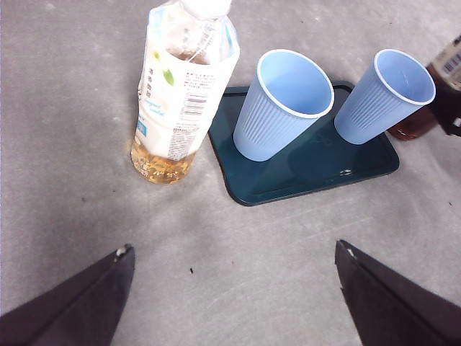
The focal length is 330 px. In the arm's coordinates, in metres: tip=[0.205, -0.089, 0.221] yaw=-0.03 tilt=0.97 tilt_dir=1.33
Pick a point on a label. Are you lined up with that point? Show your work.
Label: at (180, 91)
Where the gripper would land, going straight down: (173, 329)
Error right in the picture ≈ -0.026 m (measured in the arm's xy plane; from this camera angle, the point appears right of the landing spot)
Error up in the picture ≈ 0.123 m
Picture right, in the arm's axes = (cos(yaw), sin(yaw)) = (cos(-0.03), sin(-0.03)) = (1.000, -0.030)
Picture up, in the arm's axes = (-sin(yaw), cos(yaw)) = (0.030, 1.000)
Move = error right · picture right + error up · picture up = -0.026 · (1.000, -0.030) + 0.123 · (0.030, 1.000) = (-0.022, 0.124) m
New position = tip + move = (0.205, -0.089) + (-0.022, 0.124) = (0.183, 0.035) m
Length of the move = √((-0.022)² + 0.124²) = 0.126 m
Lined up (within 0.02 m)? 0.126 ≥ 0.02, so no
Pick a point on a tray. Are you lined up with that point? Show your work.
Tray: at (319, 161)
Where the gripper would land, going straight down: (173, 329)
Error right in the picture ≈ 0.163 m
Error up in the picture ≈ 0.195 m
Picture right, in the arm's axes = (cos(yaw), sin(yaw)) = (cos(-0.03), sin(-0.03)) = (1.000, -0.030)
Picture up, in the arm's axes = (-sin(yaw), cos(yaw)) = (0.030, 1.000)
Move = error right · picture right + error up · picture up = 0.163 · (1.000, -0.030) + 0.195 · (0.030, 1.000) = (0.169, 0.190) m
New position = tip + move = (0.205, -0.089) + (0.169, 0.190) = (0.374, 0.101) m
Length of the move = √(0.169² + 0.190²) = 0.254 m
Lined up (within 0.02 m)? 0.254 ≥ 0.02, so no
